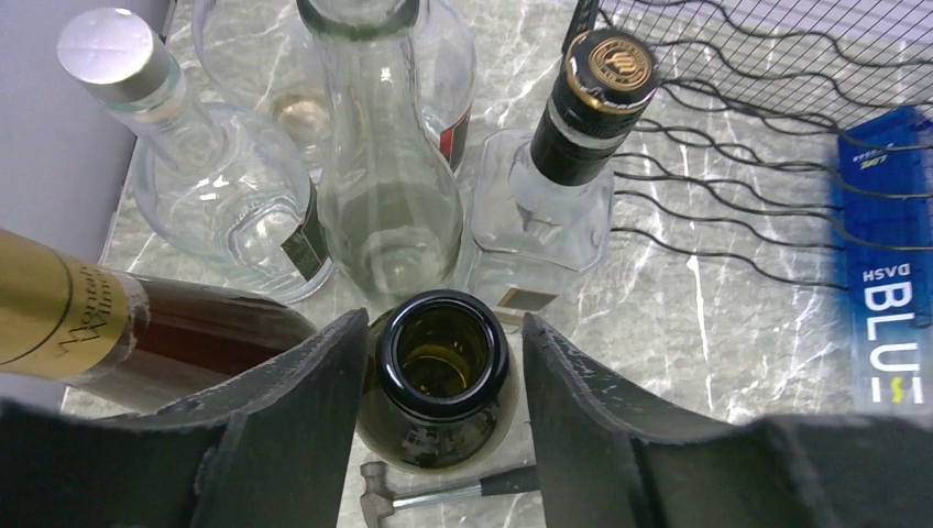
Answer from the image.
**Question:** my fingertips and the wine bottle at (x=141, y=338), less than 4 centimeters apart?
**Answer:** No

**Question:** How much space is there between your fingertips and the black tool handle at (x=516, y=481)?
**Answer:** 25.1 centimeters.

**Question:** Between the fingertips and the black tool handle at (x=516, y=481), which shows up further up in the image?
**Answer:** The fingertips.

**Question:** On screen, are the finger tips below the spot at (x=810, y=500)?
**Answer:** No.

